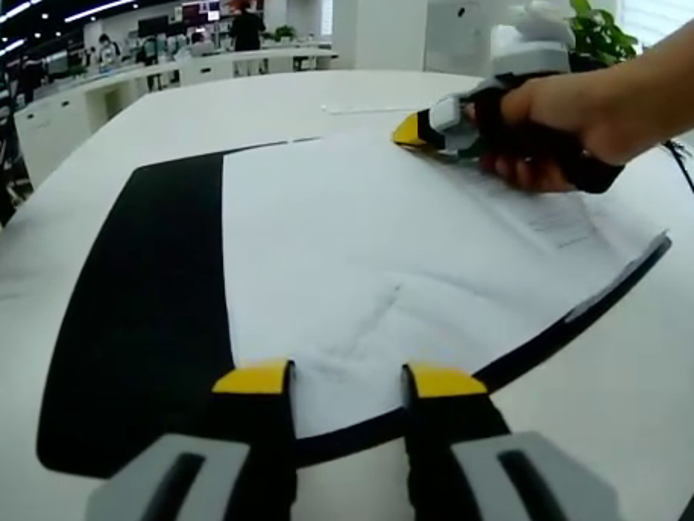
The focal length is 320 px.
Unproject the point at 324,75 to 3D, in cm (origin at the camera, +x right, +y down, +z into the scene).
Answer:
(-6.8, -53.7, 81.7)

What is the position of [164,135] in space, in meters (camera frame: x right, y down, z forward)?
(-0.265, -0.171, 0.380)

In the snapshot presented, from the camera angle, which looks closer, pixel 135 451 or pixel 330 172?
pixel 135 451

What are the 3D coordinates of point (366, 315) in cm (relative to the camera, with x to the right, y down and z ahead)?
(0.9, 2.6, 14.8)

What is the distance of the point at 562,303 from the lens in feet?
0.47

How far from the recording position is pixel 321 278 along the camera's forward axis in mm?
168

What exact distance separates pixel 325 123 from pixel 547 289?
13.85 inches

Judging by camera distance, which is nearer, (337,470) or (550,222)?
(337,470)

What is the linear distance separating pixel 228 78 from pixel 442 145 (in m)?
2.15

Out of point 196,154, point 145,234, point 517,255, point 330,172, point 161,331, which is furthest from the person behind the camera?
point 196,154

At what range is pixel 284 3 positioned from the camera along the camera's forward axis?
5.18 metres

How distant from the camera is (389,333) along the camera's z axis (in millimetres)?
140

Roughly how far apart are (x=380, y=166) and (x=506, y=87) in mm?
130

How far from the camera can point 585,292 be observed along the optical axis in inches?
5.74

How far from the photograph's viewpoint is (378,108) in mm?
475

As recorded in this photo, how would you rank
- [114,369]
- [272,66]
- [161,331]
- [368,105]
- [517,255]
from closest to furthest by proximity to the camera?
[114,369] → [161,331] → [517,255] → [368,105] → [272,66]

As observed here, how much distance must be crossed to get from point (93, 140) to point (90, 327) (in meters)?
0.48

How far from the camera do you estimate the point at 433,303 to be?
0.495 feet

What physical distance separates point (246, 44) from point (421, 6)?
8.107ft

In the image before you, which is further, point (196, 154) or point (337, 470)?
point (196, 154)

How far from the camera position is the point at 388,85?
2.244 feet

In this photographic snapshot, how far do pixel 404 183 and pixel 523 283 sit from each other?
12.9 centimetres

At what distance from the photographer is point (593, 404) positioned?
104 mm
